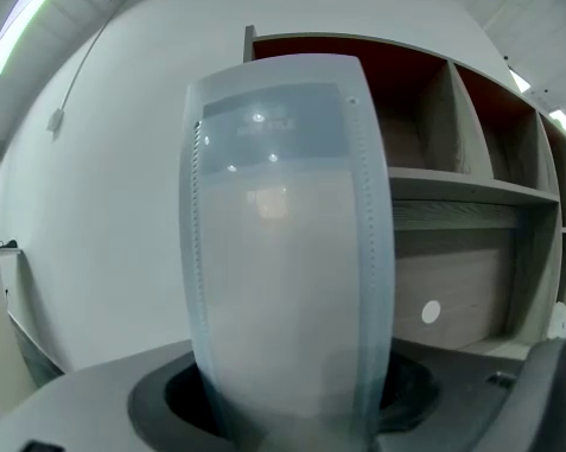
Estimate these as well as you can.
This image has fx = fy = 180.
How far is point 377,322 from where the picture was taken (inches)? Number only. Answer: 2.1
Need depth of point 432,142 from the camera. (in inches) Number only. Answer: 10.3
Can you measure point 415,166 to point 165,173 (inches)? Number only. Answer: 20.1
